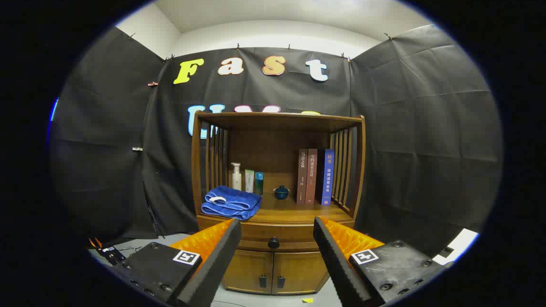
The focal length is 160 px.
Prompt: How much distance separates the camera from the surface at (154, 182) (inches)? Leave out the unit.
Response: 42.4

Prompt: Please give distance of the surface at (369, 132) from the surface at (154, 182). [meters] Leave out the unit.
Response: 1.834

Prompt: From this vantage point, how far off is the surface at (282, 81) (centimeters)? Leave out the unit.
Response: 120.7

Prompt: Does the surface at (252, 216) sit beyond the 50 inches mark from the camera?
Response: no

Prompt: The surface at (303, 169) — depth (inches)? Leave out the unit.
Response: 25.1

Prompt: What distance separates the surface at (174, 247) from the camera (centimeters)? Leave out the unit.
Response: 6.9

